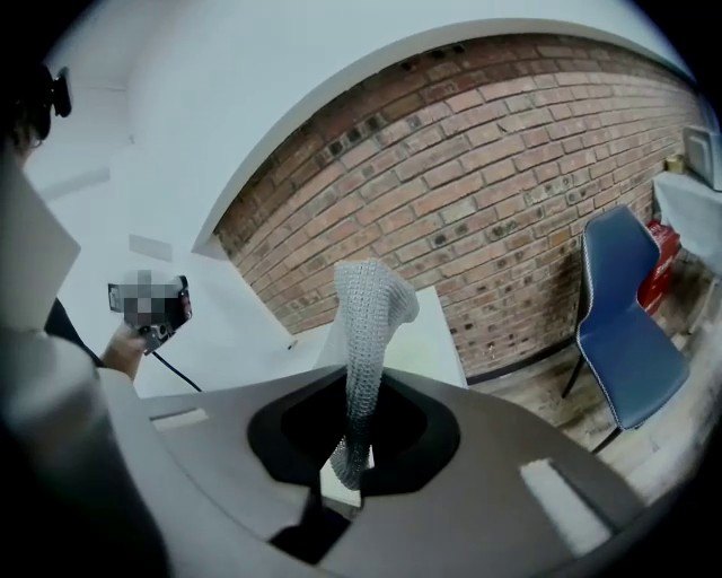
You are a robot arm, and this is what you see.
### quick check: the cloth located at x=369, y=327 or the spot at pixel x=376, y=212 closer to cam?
The cloth located at x=369, y=327

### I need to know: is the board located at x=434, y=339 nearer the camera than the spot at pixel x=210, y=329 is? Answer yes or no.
Yes

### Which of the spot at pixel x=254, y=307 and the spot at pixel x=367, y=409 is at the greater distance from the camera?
The spot at pixel x=254, y=307

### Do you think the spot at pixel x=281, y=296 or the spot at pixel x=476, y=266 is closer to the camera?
The spot at pixel x=476, y=266

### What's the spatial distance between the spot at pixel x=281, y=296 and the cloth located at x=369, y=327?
81.5 centimeters

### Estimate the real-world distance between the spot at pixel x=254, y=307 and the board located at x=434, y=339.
85.7 centimeters

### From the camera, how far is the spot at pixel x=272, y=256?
69.2 centimeters

